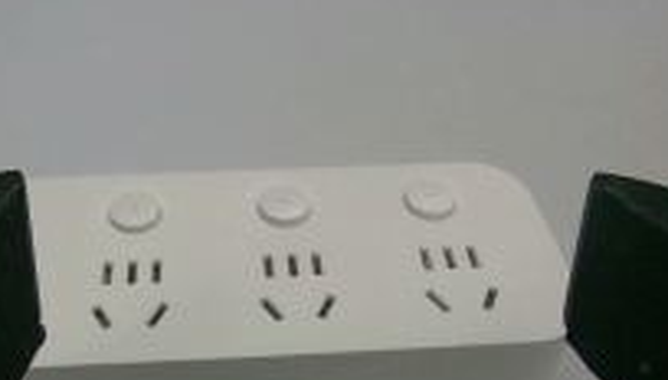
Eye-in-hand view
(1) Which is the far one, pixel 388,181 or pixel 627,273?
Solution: pixel 388,181
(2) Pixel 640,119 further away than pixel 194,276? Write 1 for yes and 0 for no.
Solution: 1
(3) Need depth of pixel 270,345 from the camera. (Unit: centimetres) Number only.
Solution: 16.9
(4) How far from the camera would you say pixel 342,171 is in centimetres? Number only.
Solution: 21.9
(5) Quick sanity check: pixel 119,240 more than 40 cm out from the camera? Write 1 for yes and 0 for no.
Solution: 0
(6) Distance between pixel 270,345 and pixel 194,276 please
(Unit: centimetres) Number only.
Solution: 2.9
